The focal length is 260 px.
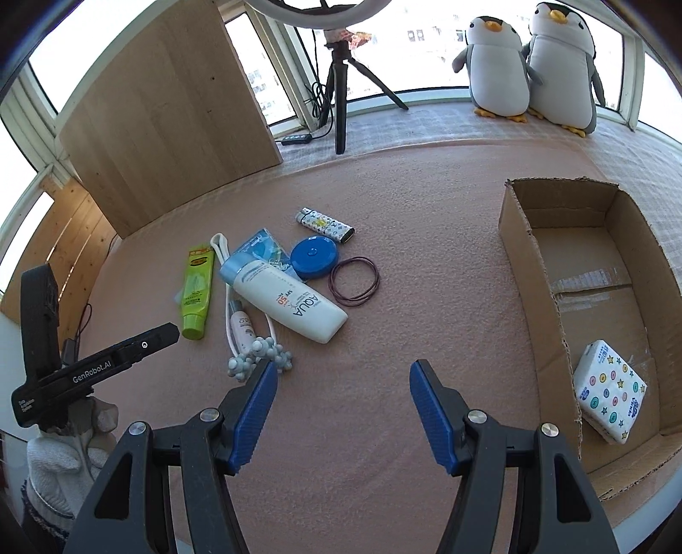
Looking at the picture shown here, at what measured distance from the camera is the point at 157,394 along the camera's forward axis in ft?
0.842

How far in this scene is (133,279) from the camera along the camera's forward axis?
0.410 meters

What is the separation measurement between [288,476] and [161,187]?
587mm

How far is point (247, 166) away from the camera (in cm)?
42.2

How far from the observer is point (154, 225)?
0.496 m

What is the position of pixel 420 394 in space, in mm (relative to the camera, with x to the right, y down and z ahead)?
(32, 40, 100)

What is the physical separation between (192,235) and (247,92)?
0.864 feet

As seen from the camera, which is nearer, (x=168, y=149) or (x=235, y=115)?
(x=235, y=115)

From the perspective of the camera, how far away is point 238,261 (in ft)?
0.845

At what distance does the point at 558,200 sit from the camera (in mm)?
181

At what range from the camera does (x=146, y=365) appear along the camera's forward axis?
0.287 meters

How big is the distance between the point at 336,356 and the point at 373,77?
448mm

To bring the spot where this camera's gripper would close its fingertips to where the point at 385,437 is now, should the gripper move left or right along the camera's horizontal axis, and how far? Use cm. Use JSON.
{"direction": "right", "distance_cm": 3.1}

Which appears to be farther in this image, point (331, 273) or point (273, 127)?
point (273, 127)

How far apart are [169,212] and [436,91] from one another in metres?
0.647

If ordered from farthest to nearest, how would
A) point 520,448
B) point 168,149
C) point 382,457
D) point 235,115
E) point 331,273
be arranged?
point 168,149, point 235,115, point 331,273, point 382,457, point 520,448

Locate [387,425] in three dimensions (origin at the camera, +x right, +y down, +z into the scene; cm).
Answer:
(3.5, 9.9, 18.2)

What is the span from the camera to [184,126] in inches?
13.56

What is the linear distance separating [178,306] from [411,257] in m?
0.309

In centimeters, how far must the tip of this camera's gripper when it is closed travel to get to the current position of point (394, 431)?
9.0

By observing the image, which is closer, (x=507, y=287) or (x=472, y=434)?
(x=472, y=434)

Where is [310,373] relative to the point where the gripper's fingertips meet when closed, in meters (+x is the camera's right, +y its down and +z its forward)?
(-0.029, 0.030, 0.091)

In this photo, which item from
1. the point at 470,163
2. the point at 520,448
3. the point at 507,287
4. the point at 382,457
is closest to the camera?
the point at 520,448

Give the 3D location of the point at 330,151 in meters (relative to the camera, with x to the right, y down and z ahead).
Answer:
(-0.020, -0.240, 0.392)

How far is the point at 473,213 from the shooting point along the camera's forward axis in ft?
0.825

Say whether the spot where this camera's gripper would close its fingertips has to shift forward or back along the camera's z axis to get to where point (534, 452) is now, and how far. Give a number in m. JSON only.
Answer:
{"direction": "back", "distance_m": 0.074}

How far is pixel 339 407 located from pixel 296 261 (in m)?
0.149
